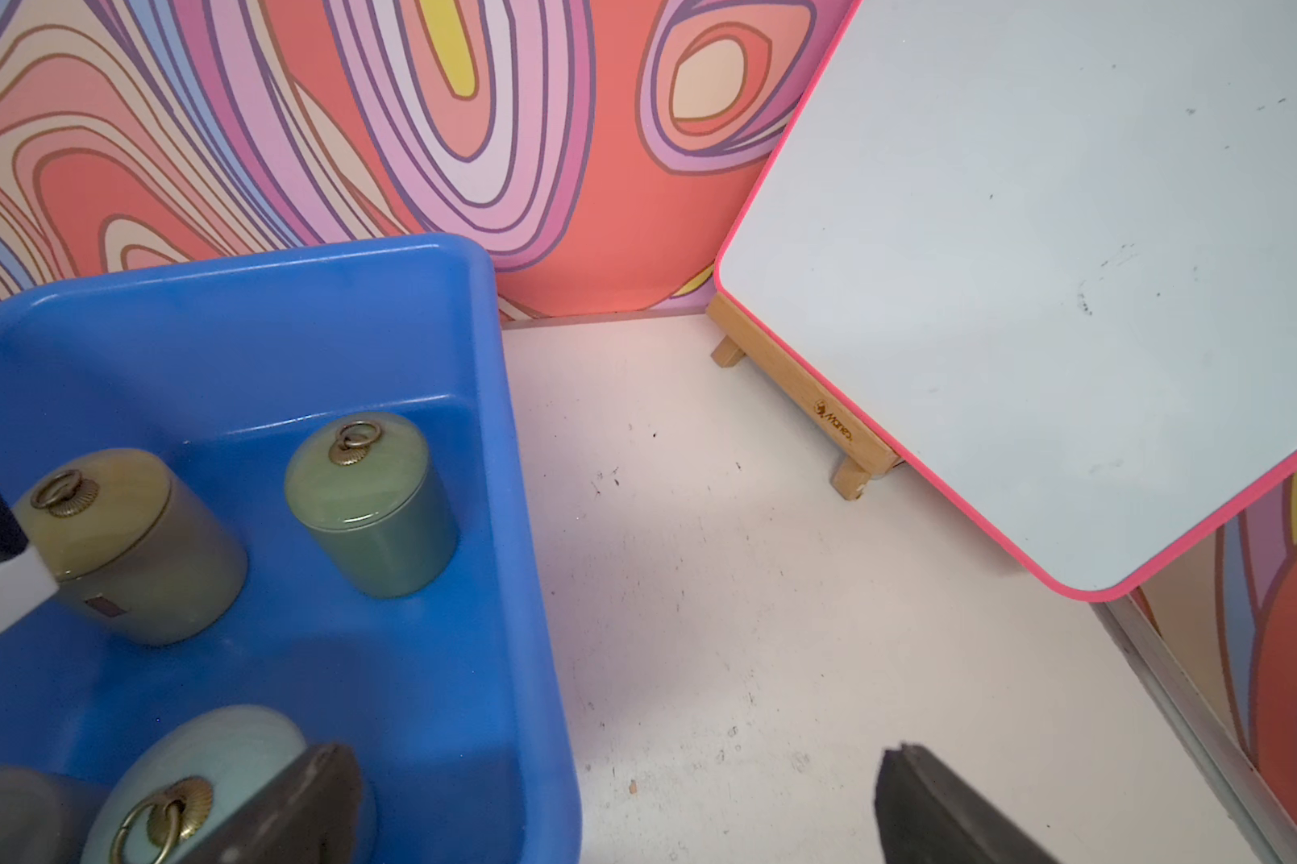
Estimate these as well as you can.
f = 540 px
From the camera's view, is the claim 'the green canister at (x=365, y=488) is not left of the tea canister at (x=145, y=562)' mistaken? no
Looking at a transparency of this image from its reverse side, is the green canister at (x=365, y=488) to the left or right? right
